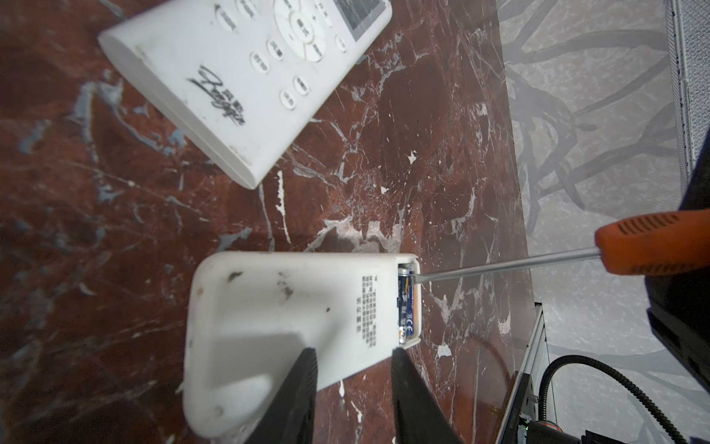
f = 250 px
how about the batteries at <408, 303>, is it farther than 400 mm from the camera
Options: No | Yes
No
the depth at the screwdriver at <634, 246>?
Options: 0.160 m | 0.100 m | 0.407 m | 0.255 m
0.100 m
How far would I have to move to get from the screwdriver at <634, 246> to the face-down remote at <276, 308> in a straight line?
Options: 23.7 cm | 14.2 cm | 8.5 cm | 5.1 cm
14.2 cm
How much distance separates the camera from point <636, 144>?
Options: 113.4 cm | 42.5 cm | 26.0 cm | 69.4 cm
42.5 cm
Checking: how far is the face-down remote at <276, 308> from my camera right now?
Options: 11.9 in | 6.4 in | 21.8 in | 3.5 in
3.5 in
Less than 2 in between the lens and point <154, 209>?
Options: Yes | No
No
